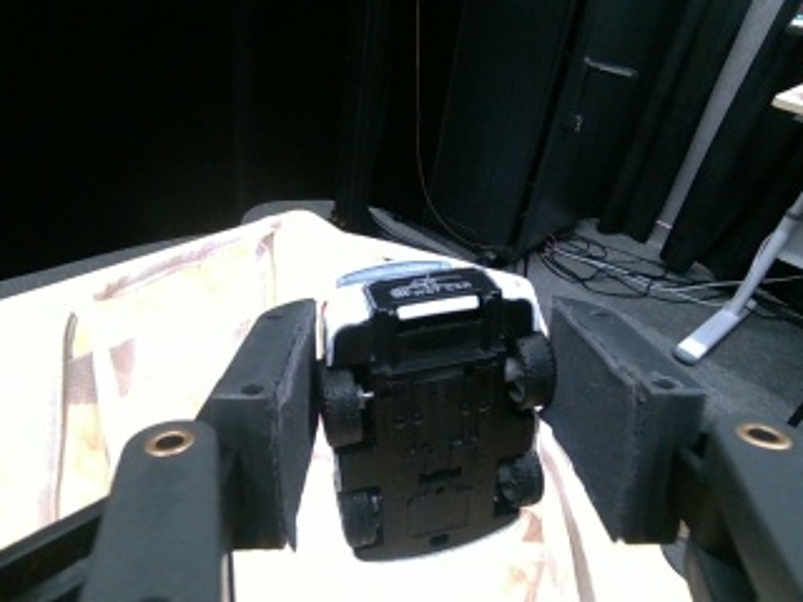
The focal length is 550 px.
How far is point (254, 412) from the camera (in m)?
0.071
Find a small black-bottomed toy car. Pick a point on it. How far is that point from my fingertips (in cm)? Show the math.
Where the fingertips would meet: at (431, 332), depth ≈ 11.2 cm
Small black-bottomed toy car: at (437, 364), depth ≈ 9.2 cm
Forward = object depth - fingertip depth = 9.2 - 11.2 = -2.0 cm
Right of the fingertips ≈ -0.1 cm
Down from the fingertips ≈ 0.4 cm
Total distance = √(forward² + right² + down²) = √((-2.0)² + (-0.1)² + 0.4²) = 2.0 cm
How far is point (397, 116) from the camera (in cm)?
150.0
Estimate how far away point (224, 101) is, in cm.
149.4
